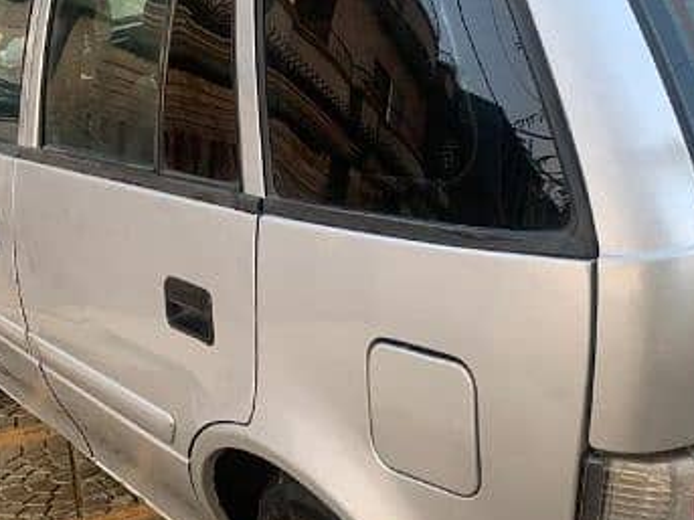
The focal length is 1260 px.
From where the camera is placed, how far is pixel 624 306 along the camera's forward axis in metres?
1.48

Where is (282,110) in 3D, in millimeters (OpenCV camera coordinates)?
(-103, -240, 2054)

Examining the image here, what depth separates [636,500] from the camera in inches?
60.4

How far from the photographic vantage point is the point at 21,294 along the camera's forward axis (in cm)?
311

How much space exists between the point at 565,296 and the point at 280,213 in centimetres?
65

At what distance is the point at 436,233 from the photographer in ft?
5.69

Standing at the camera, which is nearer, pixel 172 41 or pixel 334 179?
pixel 334 179

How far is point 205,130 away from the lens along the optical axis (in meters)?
2.27

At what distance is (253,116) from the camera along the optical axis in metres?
2.12

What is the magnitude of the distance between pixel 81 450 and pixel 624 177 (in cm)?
219

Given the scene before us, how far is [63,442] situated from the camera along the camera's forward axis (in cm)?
431

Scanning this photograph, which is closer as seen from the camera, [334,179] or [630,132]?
[630,132]

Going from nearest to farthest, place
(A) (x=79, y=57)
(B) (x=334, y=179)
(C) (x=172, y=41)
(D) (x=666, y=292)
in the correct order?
1. (D) (x=666, y=292)
2. (B) (x=334, y=179)
3. (C) (x=172, y=41)
4. (A) (x=79, y=57)

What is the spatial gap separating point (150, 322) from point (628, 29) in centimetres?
123

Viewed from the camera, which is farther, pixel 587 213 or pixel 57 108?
pixel 57 108

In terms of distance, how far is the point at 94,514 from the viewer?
12.3 ft

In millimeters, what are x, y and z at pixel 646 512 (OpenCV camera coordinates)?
(372, 314, 1535)

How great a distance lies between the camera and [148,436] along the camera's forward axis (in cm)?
263

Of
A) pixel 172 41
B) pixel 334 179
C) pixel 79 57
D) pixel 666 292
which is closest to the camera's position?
pixel 666 292

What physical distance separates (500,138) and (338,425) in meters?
0.54

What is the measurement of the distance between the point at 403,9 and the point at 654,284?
0.59m

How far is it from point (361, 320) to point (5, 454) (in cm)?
278

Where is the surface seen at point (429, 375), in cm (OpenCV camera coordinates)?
(11, 16, 172)
